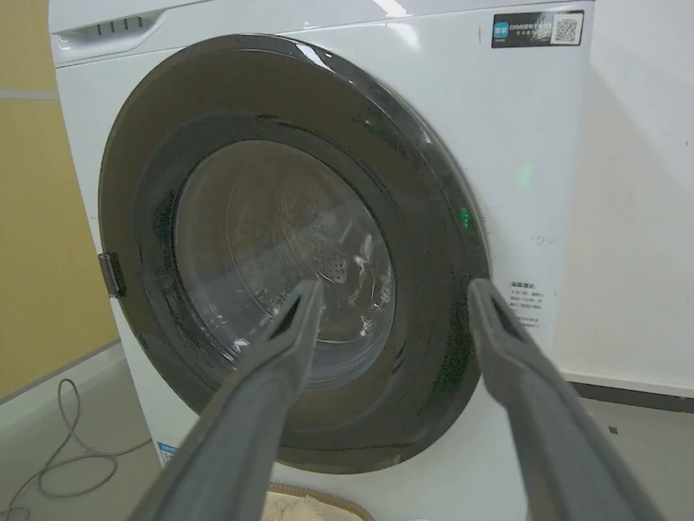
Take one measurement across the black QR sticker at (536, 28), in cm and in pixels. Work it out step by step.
Real span ~ 6.6 cm
Edge pixels: (493, 30), (581, 27)
Apparent span = sqrt((581 - 493)**2 + (30 - 27)**2) = 88 px
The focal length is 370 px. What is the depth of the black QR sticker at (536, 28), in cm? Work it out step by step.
Distance = focal length * real span / apparent span = 370 * 6.6 / 88 = 27.8 cm
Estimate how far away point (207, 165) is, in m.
0.422
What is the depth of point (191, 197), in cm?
45.2
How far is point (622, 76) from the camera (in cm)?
66.1
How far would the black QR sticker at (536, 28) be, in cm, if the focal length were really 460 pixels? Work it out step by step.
Distance = focal length * real span / apparent span = 460 * 6.6 / 88 = 34.5 cm
